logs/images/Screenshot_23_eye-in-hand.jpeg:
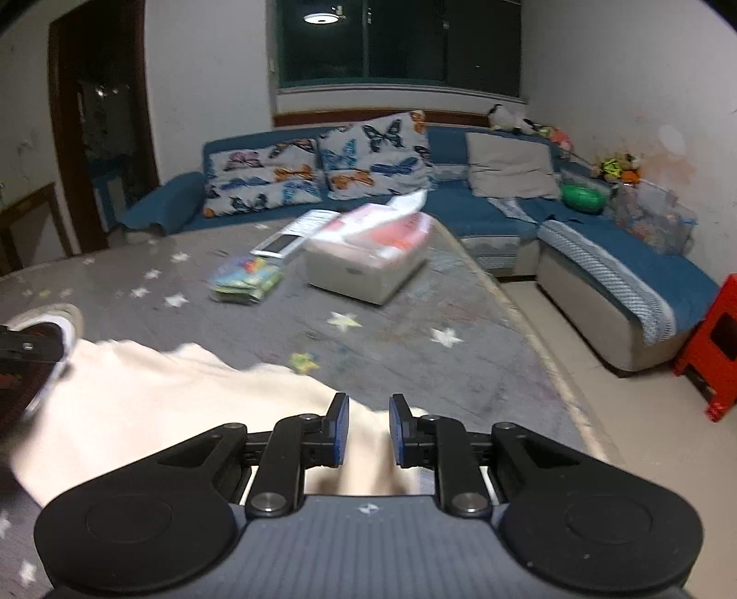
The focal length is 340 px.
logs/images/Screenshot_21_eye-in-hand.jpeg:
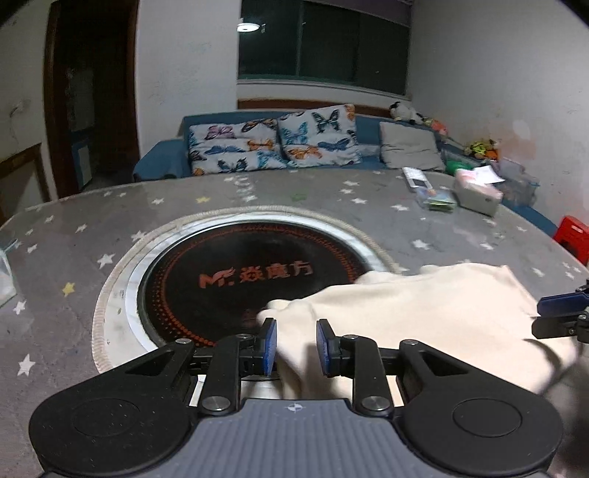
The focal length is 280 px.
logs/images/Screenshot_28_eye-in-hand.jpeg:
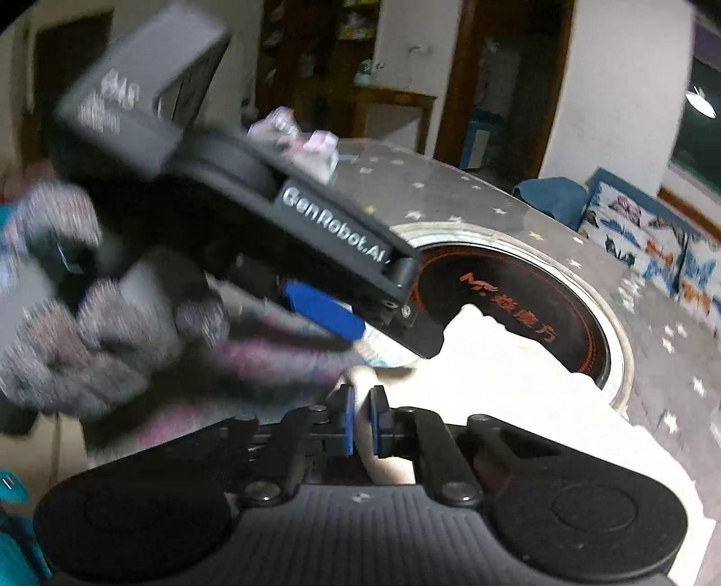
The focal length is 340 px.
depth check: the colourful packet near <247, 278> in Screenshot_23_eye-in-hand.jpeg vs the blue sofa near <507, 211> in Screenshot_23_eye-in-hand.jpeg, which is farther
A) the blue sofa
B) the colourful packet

A) the blue sofa

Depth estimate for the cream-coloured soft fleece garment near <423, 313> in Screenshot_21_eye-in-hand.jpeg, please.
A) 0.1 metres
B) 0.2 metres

B) 0.2 metres

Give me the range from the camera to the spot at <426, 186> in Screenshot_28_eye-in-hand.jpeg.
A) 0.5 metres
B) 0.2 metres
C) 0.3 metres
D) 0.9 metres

A) 0.5 metres

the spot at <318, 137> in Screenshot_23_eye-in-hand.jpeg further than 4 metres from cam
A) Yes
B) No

B) No

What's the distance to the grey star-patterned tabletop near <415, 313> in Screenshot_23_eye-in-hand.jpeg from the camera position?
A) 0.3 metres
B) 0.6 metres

A) 0.3 metres

